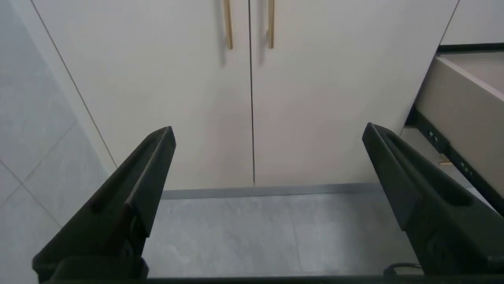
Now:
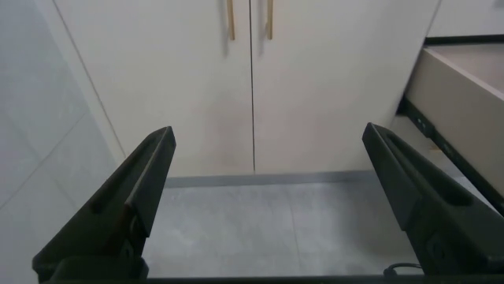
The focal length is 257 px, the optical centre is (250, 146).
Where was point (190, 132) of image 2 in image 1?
[186, 143]
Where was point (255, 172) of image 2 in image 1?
[255, 183]
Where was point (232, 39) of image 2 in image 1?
[230, 49]
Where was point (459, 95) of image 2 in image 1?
[477, 109]
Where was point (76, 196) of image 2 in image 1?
[63, 214]
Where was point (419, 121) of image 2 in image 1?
[431, 134]
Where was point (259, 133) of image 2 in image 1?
[259, 145]
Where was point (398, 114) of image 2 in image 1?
[407, 125]
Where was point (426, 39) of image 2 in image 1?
[439, 46]
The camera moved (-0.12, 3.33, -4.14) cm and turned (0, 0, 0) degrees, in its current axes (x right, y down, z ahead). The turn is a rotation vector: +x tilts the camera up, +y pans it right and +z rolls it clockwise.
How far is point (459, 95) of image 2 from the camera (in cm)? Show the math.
Match in image 1: (477, 109)
Lens distortion: small
Without the rotation = (477, 109) rotated by (0, 0, 0) degrees = (477, 109)
Parallax in x = 477 - 459 = 18 px
Pixels from centre = 477 - 250 = 227 px
Depth = (focal length * move right - pixels from centre * move ahead) / parallax = (257 * (-0.12) - 227 * (-4.14)) / 18 = (-30.84 - (-939.78)) / 18 = 908.94 / 18 = 50.5 cm
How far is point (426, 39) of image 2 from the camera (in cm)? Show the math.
Match in image 1: (439, 46)
Lens distortion: small
Without the rotation = (439, 46) rotated by (0, 0, 0) degrees = (439, 46)
Parallax in x = 439 - 426 = 13 px
Pixels from centre = 439 - 250 = 189 px
Depth = (focal length * move right - pixels from centre * move ahead) / parallax = (257 * (-0.12) - 189 * (-4.14)) / 13 = (-30.84 - (-782.46)) / 13 = 751.62 / 13 = 57.8 cm
